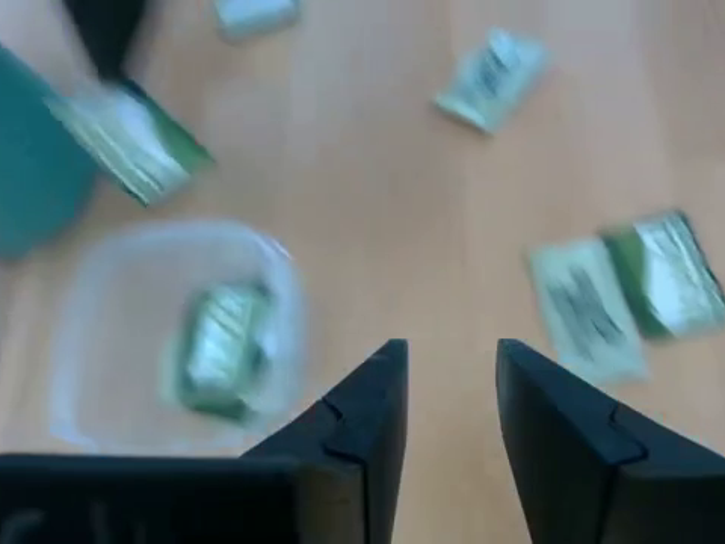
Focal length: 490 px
* **the surface at (447, 266) depth estimate (cm):** 21.9
* **the surface at (577, 221) depth estimate (cm):** 21.3
* **the surface at (529, 333) vs the surface at (355, 407) closest:** surface at (355, 407)
* **the surface at (337, 225) camera range (cm):** 23.7
* **depth at the surface at (719, 227) (cm):** 19.9
